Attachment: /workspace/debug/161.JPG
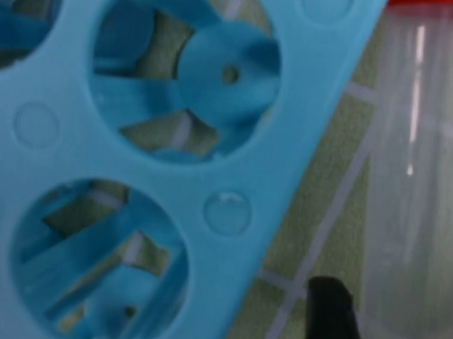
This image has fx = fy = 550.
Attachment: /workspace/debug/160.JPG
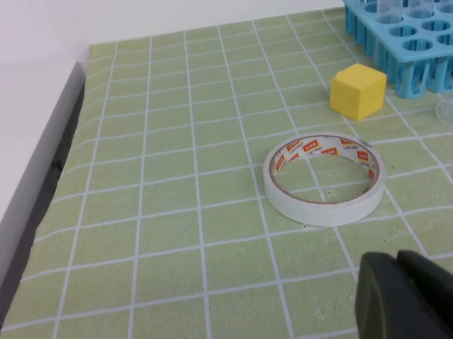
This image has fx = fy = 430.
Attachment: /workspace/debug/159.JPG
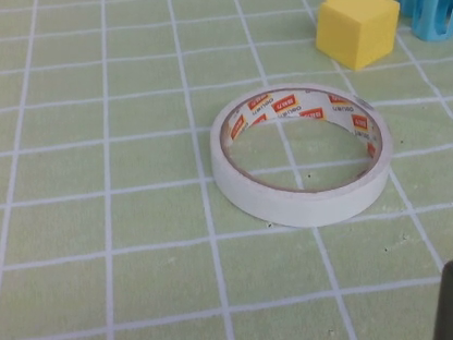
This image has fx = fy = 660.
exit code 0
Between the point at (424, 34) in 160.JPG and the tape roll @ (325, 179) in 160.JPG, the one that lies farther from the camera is the point at (424, 34) in 160.JPG.
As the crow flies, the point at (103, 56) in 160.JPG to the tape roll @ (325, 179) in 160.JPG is 0.38 meters.
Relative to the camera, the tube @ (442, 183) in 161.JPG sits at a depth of 0.11 meters.
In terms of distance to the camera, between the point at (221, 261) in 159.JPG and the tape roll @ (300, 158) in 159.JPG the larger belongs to the tape roll @ (300, 158) in 159.JPG.
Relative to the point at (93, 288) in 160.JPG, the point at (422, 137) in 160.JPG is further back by 0.08 meters.
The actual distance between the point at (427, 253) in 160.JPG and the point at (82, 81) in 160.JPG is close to 0.50 meters.
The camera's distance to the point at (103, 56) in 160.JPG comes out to 0.59 meters.
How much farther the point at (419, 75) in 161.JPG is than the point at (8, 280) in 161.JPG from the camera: 0.03 meters.
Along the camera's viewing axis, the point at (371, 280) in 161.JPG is 0.12 meters out.
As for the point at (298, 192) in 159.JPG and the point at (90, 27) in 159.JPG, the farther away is the point at (90, 27) in 159.JPG.
